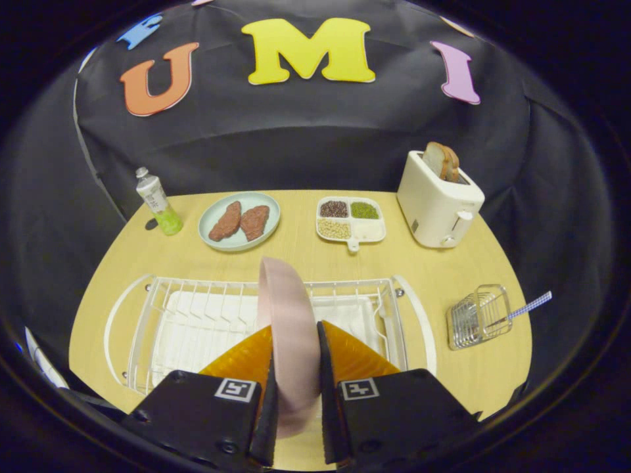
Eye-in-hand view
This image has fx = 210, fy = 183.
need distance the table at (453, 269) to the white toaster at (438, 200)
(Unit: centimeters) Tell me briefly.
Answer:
That's roughly 18 centimetres.
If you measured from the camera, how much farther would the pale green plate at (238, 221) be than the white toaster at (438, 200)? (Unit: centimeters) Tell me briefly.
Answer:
By about 15 centimetres.
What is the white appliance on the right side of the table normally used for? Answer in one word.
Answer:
Toasting
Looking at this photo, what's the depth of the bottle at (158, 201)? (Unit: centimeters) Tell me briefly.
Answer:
Estimated at 39 centimetres.
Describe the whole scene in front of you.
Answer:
You are facing a light wooden table set against a black fabric backdrop decorated with colorful letters. On the table are a bottle, a plate with two brown meat-like pieces, a divided dish of small ingredients, a kitchen appliance holding bread, a wire basket and a white dish rack. Your gripper is in the foreground with a pale pink object between its fingers.
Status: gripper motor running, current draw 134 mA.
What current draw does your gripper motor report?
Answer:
The gripper motor reports a current draw of 134 mA.
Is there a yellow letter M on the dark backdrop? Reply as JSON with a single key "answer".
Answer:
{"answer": "yes"}
